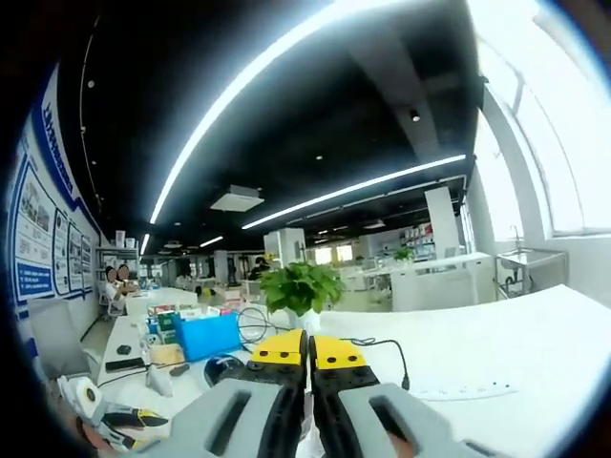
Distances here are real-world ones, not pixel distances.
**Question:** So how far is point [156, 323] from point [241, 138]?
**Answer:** 2.51 metres

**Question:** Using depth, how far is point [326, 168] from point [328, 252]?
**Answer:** 2.09 metres

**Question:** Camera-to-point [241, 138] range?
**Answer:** 2.41 metres

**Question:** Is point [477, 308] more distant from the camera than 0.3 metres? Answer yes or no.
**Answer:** Yes

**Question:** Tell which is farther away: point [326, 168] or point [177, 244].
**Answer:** Point [177, 244]

